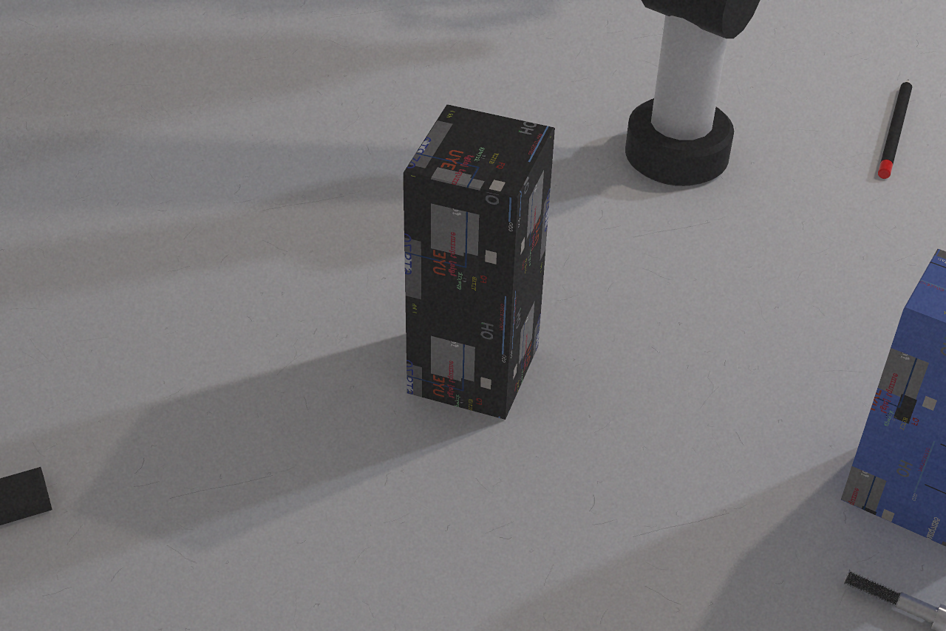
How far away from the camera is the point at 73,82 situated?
116.2cm

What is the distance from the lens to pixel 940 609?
2.509 ft

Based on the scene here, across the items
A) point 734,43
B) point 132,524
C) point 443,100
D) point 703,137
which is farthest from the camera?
point 734,43

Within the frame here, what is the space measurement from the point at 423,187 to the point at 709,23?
12.29 inches

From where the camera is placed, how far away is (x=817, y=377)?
92.0cm

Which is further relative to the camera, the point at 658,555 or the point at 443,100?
the point at 443,100

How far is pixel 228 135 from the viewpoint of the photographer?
43.71 inches

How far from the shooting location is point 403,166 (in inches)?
42.69

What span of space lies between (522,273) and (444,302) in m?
0.052

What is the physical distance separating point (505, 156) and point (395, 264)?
0.231m

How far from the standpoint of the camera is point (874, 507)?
0.829 meters

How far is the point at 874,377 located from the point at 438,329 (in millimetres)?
308

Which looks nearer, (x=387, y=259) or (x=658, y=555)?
(x=658, y=555)

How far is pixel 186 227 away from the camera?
3.356 ft

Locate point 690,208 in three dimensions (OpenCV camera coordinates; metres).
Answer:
(0.171, -0.084, 1.052)

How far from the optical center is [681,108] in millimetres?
1040

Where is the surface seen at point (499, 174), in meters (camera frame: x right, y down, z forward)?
(0.016, -0.082, 0.773)
